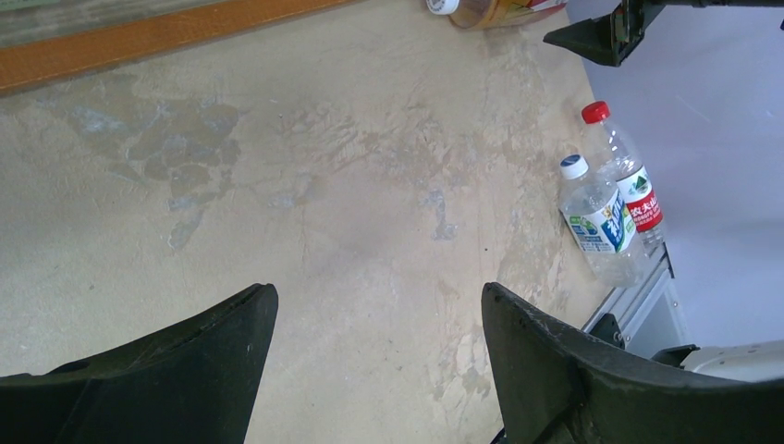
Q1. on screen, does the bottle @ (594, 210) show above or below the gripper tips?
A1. In the picture, the bottle @ (594, 210) is above the gripper tips.

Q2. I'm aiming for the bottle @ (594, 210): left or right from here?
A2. Looks like right.

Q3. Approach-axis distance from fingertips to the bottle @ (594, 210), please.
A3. The bottle @ (594, 210): 25.6 centimeters.

